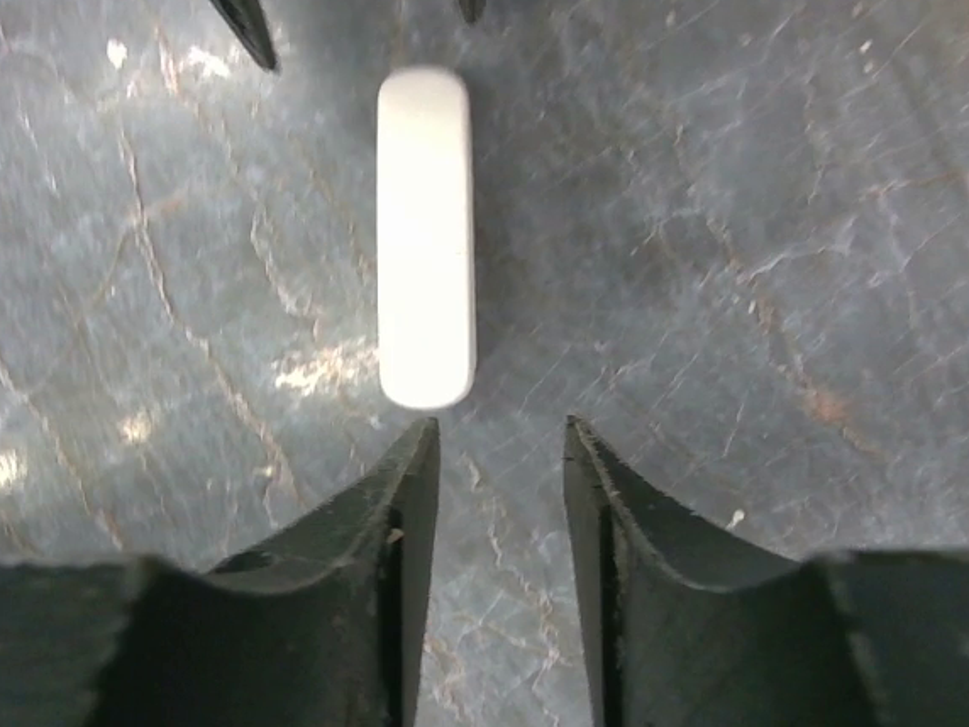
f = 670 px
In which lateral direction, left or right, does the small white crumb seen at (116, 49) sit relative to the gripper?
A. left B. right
A
